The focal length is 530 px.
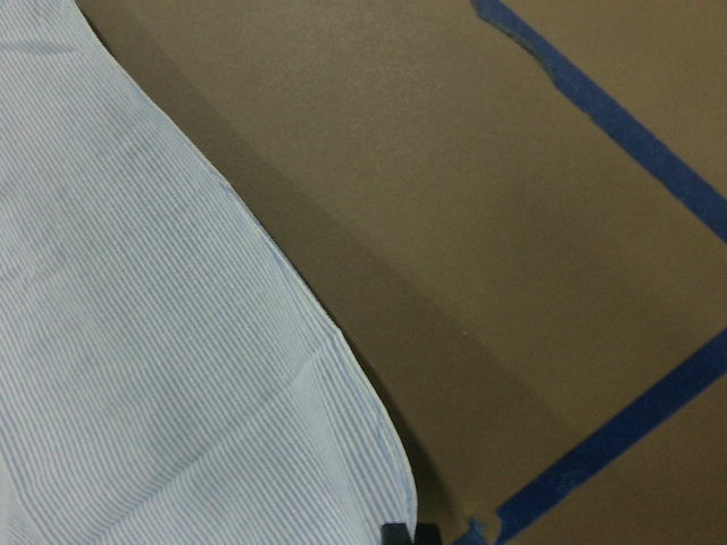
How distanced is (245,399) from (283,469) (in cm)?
3.0

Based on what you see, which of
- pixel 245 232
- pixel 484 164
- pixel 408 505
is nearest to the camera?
pixel 408 505

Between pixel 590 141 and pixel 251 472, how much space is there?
0.174m

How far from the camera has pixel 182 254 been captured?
22.3cm

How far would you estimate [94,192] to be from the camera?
23.9 cm

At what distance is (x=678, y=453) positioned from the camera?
0.165 m

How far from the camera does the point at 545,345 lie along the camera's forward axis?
0.180m

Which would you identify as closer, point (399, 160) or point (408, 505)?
point (408, 505)

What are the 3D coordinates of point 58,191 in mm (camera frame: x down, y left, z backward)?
(-37, 143, -245)

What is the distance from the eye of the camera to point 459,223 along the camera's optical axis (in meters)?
0.194

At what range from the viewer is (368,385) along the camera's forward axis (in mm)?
191

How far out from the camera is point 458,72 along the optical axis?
0.201 m

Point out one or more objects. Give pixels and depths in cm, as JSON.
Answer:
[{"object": "shirt", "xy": [148, 340], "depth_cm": 22.2}]

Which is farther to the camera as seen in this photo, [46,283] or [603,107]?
[46,283]

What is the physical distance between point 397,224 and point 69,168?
159 millimetres

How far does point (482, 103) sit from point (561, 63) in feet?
0.102

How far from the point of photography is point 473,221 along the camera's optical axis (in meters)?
0.192

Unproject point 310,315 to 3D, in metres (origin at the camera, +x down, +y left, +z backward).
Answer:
(0.017, 0.021, -0.203)
